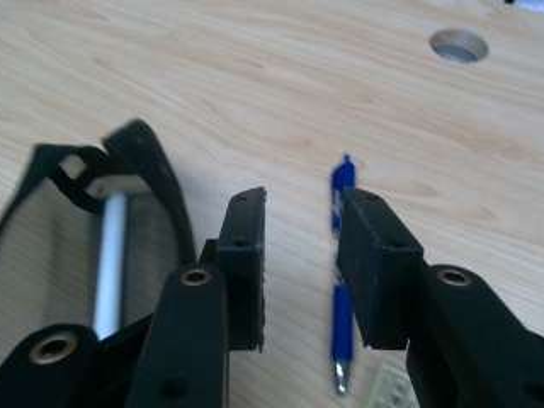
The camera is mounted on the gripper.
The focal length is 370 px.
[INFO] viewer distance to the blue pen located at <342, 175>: 24cm.
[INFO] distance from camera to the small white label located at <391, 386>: 17cm.
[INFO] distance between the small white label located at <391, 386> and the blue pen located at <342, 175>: 13cm.
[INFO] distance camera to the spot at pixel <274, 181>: 25cm.
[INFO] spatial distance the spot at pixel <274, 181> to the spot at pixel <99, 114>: 16cm.
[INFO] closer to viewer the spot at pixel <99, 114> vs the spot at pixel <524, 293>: The spot at pixel <524, 293>.
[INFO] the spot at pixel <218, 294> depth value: 7cm.
